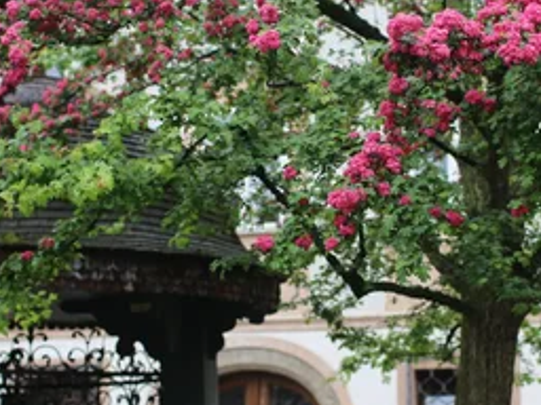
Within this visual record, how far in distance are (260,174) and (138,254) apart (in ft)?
5.73

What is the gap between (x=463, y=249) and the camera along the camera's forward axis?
581 cm

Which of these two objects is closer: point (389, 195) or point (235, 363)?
point (389, 195)

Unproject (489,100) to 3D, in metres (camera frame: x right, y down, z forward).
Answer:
(0.92, -0.43, 5.33)

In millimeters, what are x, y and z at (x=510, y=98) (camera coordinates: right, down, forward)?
(1037, -452, 5462)

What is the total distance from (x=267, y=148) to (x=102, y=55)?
1581mm

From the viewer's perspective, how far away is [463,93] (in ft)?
18.2

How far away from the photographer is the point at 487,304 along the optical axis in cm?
667

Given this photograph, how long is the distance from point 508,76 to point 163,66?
1572 millimetres

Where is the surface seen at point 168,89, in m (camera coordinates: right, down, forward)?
(-0.45, -0.49, 5.59)

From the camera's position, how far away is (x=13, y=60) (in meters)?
5.76

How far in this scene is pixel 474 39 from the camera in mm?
4998

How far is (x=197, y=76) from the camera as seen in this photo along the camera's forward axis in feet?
18.9

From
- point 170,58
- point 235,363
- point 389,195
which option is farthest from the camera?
point 235,363

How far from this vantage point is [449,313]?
27.4ft

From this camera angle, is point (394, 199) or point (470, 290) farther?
point (470, 290)

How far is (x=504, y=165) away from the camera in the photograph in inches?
259

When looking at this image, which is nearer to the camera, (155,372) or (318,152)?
(318,152)

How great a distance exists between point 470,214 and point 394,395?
869 centimetres

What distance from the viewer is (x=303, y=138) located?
526 cm

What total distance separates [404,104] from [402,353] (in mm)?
3300

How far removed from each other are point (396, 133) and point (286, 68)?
1.15 meters

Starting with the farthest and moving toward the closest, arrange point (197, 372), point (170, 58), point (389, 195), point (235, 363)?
1. point (235, 363)
2. point (197, 372)
3. point (170, 58)
4. point (389, 195)
